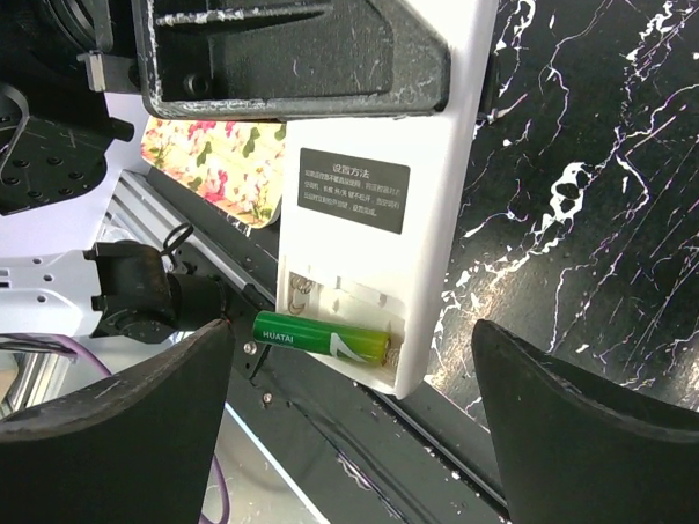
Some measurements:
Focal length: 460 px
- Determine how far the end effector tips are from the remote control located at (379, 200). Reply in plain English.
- Estimated at 51 millimetres.
